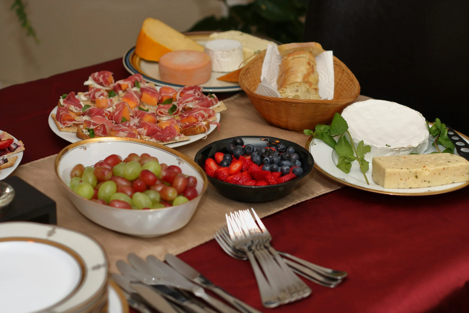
### The wicker bread basket near x=299, y=107 — depth?
1152 millimetres

### Depth to the black plastic bowl near x=255, y=190, please.
936 millimetres

### The white ceramic bowl near x=126, y=216 closer than 300 millimetres to the lens? Answer yes or no.
no

### Could you estimate how far the bowl of grape near x=131, y=185 is from the camera?
906 millimetres

### How far from the camera would you say the point at x=393, y=215 is?
974 millimetres

### Judging from the image, how far is the bowl of grape near x=131, y=185 from the black plastic bowl near x=255, y=190?
185 millimetres

### Give me the range from the camera to the point at x=423, y=2.
1570 millimetres

### How far apart, point to point, are the white ceramic bowl near x=126, y=216 and the wicker bread basket near x=299, y=107?
442 millimetres

